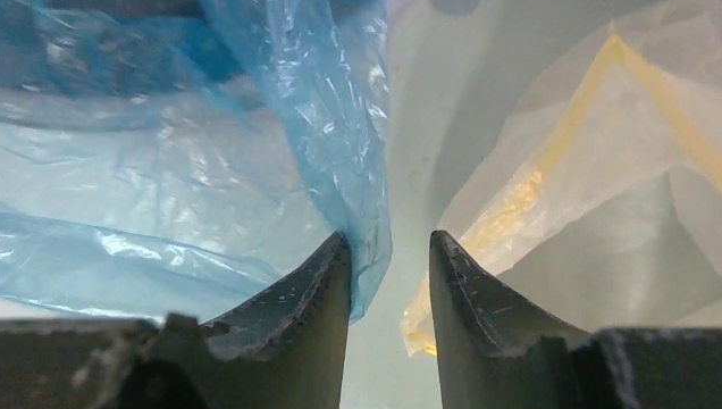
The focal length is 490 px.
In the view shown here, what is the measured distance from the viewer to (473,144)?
435 mm

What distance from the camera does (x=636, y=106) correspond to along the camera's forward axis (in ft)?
0.858

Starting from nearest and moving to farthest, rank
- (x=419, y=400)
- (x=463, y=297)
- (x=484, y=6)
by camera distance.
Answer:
(x=463, y=297), (x=419, y=400), (x=484, y=6)

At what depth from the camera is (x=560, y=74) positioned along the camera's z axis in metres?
0.448

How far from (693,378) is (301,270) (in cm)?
8.6

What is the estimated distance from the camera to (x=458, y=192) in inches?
16.80

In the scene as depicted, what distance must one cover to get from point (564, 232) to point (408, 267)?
144 mm

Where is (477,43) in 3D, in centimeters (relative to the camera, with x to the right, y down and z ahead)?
(11.1, -15.3, 45.4)

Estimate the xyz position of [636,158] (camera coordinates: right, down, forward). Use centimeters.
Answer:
(16.9, -2.8, 28.8)

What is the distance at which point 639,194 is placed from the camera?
433 mm

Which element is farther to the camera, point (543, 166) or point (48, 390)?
point (543, 166)

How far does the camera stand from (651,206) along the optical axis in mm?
434

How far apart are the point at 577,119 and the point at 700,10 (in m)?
0.254

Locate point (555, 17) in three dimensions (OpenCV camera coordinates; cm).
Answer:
(19.3, -18.5, 46.5)

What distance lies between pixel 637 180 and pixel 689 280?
7.91 inches

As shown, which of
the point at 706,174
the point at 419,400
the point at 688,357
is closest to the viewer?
the point at 688,357

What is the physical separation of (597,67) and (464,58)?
22.3cm

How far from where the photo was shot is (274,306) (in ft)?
0.297

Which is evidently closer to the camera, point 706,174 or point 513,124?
point 706,174

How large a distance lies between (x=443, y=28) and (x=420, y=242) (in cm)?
20.4

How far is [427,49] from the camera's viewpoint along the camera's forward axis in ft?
1.471

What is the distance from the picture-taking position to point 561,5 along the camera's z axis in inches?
18.40

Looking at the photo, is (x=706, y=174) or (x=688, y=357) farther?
(x=706, y=174)
